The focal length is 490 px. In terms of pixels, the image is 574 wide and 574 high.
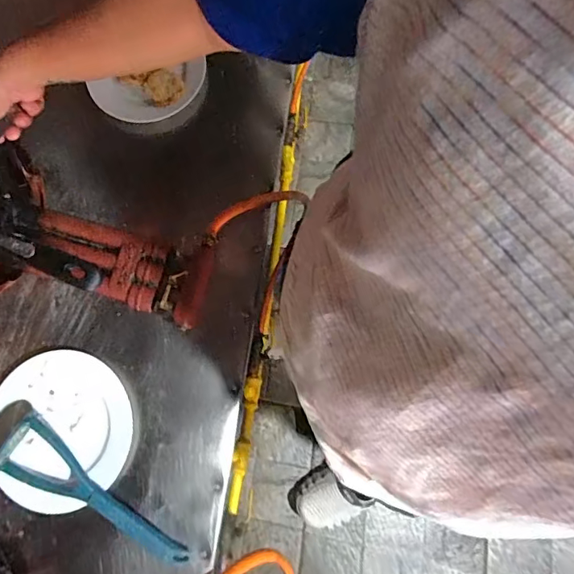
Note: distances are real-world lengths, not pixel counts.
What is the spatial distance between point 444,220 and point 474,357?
0.07 metres

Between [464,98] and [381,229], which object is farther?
[381,229]

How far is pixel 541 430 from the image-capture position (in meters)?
0.26

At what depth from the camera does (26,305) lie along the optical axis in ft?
2.29

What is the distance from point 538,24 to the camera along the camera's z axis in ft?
0.59

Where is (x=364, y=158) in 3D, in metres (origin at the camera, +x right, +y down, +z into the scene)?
(0.046, -0.082, 0.313)

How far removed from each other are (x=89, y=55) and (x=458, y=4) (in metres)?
0.32

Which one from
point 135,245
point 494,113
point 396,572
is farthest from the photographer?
point 396,572

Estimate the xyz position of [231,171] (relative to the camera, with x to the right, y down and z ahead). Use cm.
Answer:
(-9.5, -19.3, 79.1)

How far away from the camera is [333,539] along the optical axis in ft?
4.12

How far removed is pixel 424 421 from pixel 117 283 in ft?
1.49

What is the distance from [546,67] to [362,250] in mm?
148

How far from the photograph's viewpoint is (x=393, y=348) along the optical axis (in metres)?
0.33

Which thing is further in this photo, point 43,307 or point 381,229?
point 43,307

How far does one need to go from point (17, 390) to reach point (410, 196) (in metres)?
0.63

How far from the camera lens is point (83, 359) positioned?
2.197 feet

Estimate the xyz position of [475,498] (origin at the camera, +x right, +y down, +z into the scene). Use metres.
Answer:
(0.111, 0.127, 0.350)

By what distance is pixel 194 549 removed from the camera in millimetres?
664

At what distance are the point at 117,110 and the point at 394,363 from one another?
0.61 metres

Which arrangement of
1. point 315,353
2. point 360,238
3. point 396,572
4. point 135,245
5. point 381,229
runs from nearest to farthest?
point 381,229, point 360,238, point 315,353, point 135,245, point 396,572

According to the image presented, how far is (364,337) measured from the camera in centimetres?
35.2

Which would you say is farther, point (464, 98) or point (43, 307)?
point (43, 307)

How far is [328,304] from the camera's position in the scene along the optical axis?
0.38 meters
